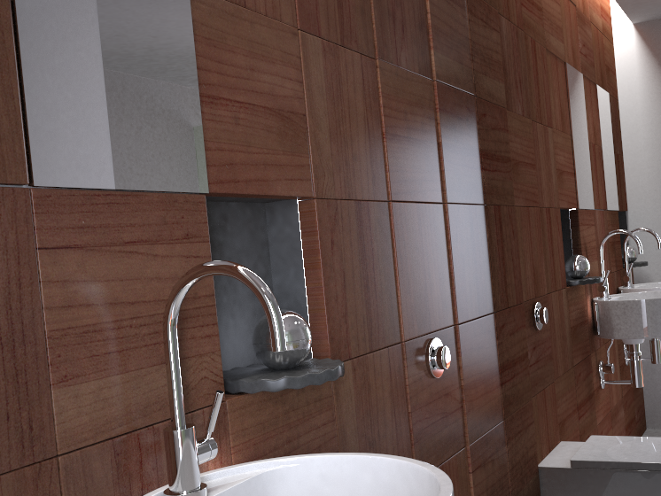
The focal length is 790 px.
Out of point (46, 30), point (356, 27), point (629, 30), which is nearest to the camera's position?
point (46, 30)

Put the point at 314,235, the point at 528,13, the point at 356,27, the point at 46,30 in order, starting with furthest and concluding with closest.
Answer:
the point at 528,13, the point at 356,27, the point at 314,235, the point at 46,30

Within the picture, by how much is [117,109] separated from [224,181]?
0.78 feet

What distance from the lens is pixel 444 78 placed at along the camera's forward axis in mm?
2083

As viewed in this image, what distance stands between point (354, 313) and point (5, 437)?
81cm

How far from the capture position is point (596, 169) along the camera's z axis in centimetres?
212

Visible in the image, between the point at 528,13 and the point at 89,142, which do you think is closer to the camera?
the point at 89,142

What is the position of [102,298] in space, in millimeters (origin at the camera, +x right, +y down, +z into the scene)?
(-290, 64, 1020)

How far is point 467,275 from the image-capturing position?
211 centimetres

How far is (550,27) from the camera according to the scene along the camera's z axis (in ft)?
7.11

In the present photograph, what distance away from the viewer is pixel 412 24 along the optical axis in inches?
76.6

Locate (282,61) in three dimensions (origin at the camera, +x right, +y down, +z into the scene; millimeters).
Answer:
(-86, -336, 1435)

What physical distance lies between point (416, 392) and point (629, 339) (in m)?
0.69

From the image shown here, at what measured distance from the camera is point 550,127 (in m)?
2.18

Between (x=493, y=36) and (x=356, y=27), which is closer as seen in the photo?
(x=356, y=27)

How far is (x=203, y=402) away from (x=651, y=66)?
152cm

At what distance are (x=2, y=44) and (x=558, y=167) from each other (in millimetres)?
1600

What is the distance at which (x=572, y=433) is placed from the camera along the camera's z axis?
85.5 inches

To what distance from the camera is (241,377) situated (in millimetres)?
1284

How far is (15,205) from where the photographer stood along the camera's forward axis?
923mm

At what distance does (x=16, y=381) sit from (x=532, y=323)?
1617mm

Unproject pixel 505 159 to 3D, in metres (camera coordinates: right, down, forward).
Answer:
(0.50, -0.25, 2.24)
